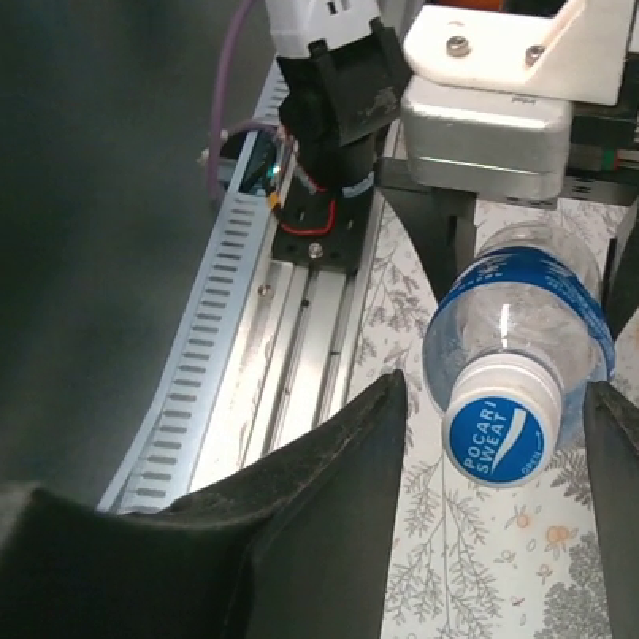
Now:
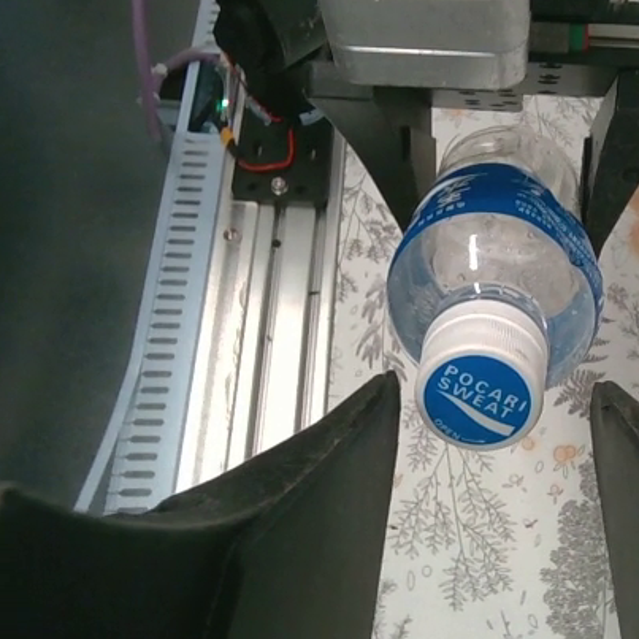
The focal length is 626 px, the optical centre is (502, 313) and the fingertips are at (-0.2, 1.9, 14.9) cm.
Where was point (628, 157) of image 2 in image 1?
out of view
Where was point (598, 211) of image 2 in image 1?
[615, 306]
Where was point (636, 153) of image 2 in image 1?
out of view
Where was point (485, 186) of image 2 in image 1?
[520, 262]
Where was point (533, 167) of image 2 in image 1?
[562, 255]
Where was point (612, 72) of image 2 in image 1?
[636, 189]
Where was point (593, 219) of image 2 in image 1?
[611, 312]
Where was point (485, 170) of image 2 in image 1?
[520, 251]
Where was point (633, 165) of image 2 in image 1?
out of view
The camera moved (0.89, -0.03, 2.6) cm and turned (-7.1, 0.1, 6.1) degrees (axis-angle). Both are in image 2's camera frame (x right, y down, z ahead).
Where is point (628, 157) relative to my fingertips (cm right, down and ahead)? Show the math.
In image 1: out of view, so can't triangulate
Depth by eye: about 20.2 cm
Right of the camera = (x - centre x) * depth / focal length = (628 - 502) * 20.2 / 626 = 4.1 cm
Down from the camera = (y - centre y) * depth / focal length = (157 - 313) * 20.2 / 626 = -5.0 cm
From the fingertips = (right, down, depth) - fingertips = (4.1, -5.0, 20.2) - (-0.2, 1.9, 14.9) = (4.3, -6.9, 5.3) cm
Between the fingers? no
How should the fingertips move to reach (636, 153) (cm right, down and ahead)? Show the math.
In image 1: out of view, so can't triangulate
Depth by eye: about 19.9 cm
Right of the camera = (x - centre x) * depth / focal length = (636 - 502) * 19.9 / 626 = 4.3 cm
Down from the camera = (y - centre y) * depth / focal length = (153 - 313) * 19.9 / 626 = -5.1 cm
From the fingertips = (right, down, depth) - fingertips = (4.3, -5.1, 19.9) - (-0.2, 1.9, 14.9) = (4.5, -7.0, 5.0) cm
Between the fingers? no
